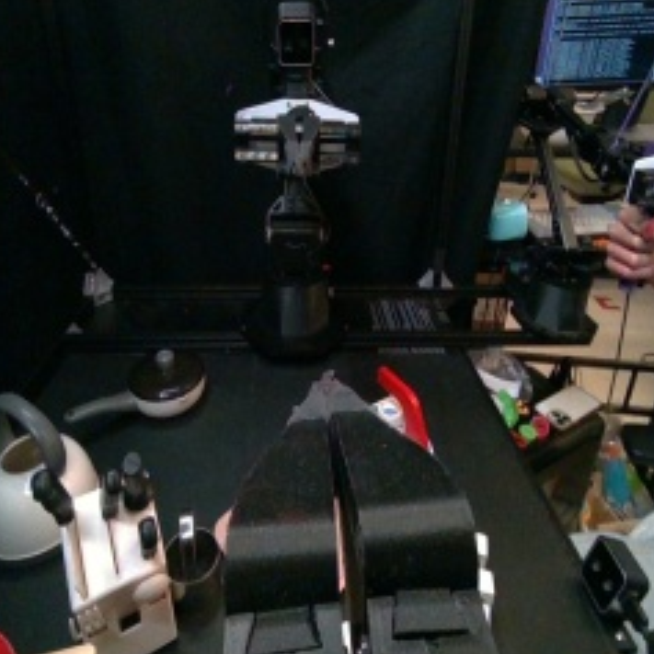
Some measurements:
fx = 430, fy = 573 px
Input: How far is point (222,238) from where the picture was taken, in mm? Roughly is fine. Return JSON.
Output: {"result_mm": 907}
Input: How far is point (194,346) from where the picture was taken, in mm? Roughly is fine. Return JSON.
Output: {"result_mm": 758}
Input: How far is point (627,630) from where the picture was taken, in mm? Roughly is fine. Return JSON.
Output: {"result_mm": 420}
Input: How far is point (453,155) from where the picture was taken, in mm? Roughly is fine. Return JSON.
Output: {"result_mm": 828}
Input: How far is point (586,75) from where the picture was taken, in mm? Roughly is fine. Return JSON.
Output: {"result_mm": 1066}
